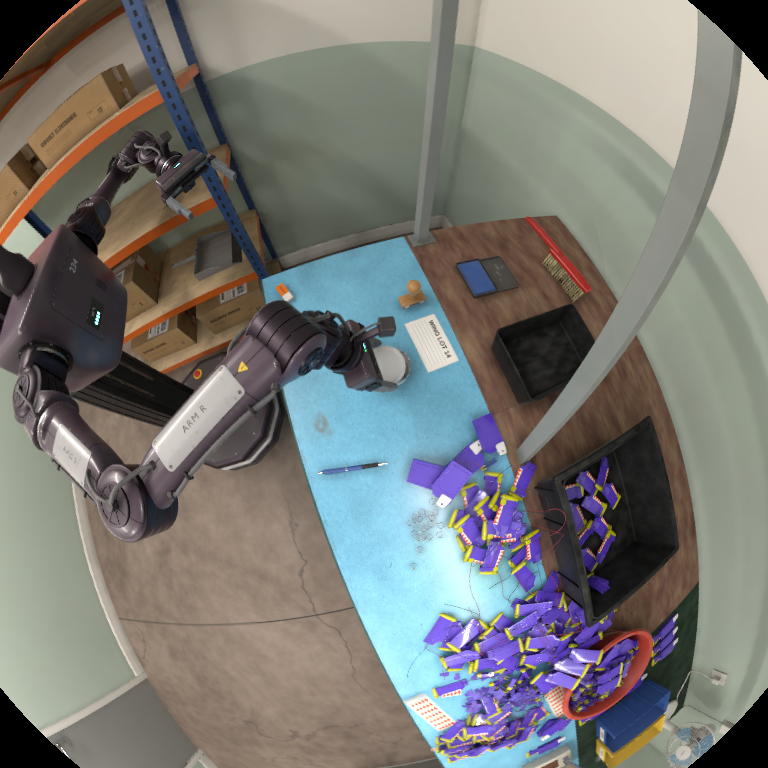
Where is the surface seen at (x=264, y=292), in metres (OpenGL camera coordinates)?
(-0.311, 0.238, -0.700)

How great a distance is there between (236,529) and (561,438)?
1.42 metres

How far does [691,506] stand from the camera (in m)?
0.50

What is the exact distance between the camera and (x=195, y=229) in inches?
43.91

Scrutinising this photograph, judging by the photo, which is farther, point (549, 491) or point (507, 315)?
point (507, 315)

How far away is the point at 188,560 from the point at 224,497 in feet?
1.54

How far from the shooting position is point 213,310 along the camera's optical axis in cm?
123.4

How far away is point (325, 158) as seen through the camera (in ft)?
3.46

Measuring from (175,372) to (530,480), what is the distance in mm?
1817

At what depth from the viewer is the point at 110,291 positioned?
1.426ft

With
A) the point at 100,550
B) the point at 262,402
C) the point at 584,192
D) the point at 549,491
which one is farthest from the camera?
the point at 100,550

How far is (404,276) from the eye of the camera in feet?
2.32

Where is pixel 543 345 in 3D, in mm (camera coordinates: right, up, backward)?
(390, 94, -645)

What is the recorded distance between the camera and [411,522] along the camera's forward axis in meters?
0.54

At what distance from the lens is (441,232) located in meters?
0.76

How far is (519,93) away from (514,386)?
42.79 inches

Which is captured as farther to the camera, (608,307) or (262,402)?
(608,307)

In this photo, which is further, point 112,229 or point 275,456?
point 275,456

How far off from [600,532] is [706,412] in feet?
1.55

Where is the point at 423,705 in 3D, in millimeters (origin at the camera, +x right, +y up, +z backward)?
(93, -758, -391)

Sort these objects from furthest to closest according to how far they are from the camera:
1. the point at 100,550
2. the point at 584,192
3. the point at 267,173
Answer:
the point at 100,550 → the point at 267,173 → the point at 584,192

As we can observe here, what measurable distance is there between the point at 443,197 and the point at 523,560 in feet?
5.91

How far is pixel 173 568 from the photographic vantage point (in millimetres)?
1117
